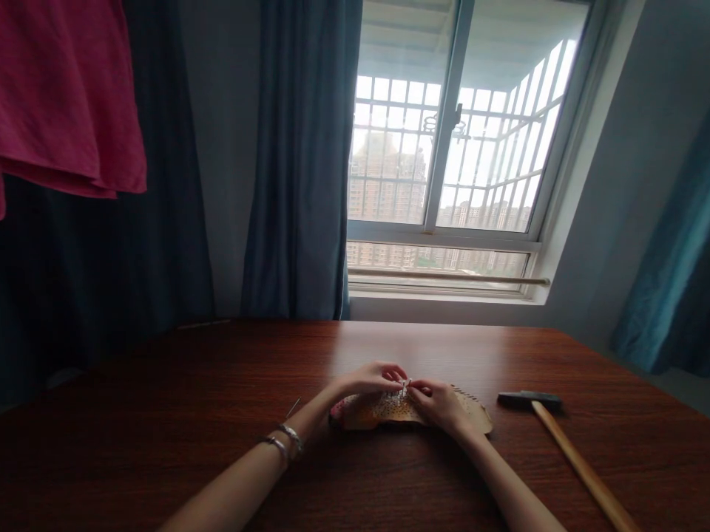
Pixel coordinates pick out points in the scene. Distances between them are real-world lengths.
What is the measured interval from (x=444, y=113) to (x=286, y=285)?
1033 mm

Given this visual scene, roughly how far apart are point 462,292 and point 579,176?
0.826 meters

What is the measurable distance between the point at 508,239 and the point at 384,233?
63.5cm

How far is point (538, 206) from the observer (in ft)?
3.261

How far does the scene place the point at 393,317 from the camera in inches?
44.37

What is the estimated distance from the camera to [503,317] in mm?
1112

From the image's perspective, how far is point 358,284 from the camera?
1.144 metres

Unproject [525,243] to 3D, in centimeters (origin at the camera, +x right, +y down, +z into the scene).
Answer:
(86.5, -15.4, 105.9)

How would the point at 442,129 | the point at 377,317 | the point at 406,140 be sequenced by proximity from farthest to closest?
the point at 406,140, the point at 377,317, the point at 442,129

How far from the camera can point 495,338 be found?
3.722ft

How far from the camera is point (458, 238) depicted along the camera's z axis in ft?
3.329

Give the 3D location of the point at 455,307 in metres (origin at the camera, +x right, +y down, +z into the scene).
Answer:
(0.509, 0.277, 1.116)

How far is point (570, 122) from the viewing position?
0.817m

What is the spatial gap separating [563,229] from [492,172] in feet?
2.904

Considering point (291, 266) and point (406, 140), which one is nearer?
point (291, 266)

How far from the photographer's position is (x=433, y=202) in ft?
3.113

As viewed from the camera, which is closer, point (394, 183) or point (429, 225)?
point (429, 225)

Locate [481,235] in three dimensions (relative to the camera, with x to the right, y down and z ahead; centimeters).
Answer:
(61.1, -19.8, 103.7)

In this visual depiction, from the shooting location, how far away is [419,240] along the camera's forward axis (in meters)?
1.027

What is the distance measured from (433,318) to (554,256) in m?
0.706

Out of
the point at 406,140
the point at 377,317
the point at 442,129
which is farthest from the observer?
the point at 406,140

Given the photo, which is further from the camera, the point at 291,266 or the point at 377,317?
the point at 377,317

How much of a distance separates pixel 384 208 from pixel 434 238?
0.751 m
